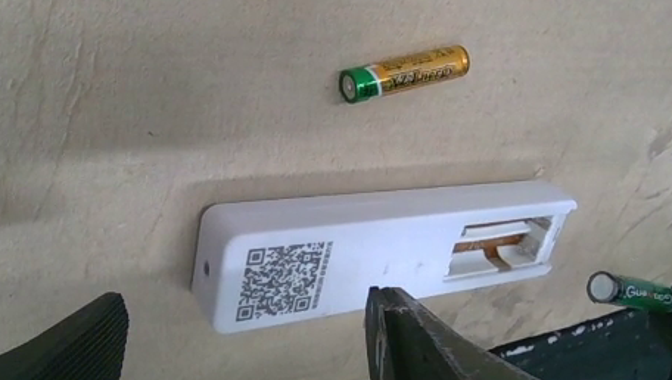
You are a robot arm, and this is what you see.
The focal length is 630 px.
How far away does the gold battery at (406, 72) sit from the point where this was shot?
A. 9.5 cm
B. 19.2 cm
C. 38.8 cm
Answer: B. 19.2 cm
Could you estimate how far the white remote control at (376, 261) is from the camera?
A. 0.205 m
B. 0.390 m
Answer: A. 0.205 m
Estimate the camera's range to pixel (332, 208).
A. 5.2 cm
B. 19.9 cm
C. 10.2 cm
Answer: B. 19.9 cm
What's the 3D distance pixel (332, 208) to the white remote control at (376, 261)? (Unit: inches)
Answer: 0.9 in
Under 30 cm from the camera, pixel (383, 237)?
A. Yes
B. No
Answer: A. Yes
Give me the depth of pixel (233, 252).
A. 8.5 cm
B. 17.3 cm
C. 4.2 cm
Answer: B. 17.3 cm
